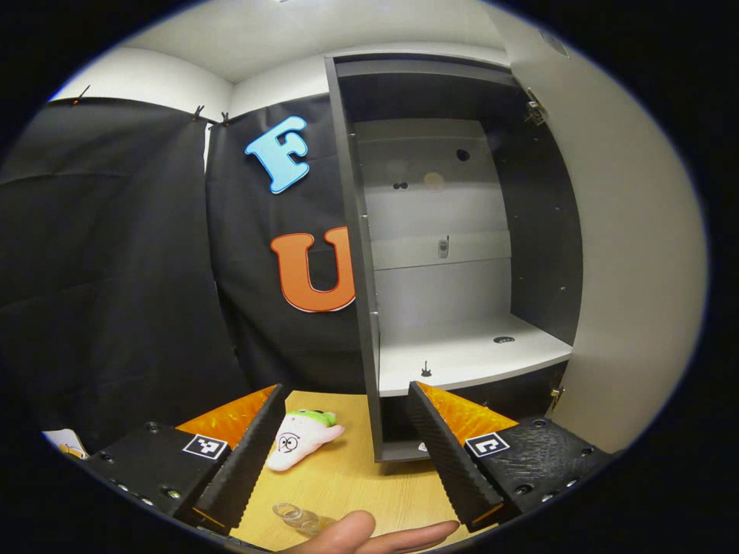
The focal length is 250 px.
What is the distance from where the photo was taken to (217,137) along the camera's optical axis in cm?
75.6

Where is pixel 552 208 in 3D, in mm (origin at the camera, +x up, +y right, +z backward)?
(137, 328, -327)

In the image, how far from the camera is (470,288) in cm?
54.6

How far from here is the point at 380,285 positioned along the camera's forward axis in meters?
0.558

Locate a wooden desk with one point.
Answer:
(353, 477)

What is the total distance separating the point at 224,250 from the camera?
79.2 centimetres

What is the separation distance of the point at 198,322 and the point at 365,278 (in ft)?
2.449

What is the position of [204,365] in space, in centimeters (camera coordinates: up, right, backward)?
(-36.3, -58.9, -67.6)

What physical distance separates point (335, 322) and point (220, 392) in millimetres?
564

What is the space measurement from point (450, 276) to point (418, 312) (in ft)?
0.396

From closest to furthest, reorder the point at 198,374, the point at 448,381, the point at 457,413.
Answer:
the point at 457,413, the point at 448,381, the point at 198,374

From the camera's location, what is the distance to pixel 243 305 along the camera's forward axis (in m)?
0.806

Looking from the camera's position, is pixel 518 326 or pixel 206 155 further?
pixel 206 155

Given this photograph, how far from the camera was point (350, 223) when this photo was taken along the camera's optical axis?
0.270 metres

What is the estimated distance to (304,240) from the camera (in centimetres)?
79.7

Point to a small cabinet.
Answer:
[469,362]

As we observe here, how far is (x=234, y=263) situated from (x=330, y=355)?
1.718 ft

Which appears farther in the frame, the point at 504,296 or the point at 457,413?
the point at 504,296

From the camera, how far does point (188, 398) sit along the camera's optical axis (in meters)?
0.586
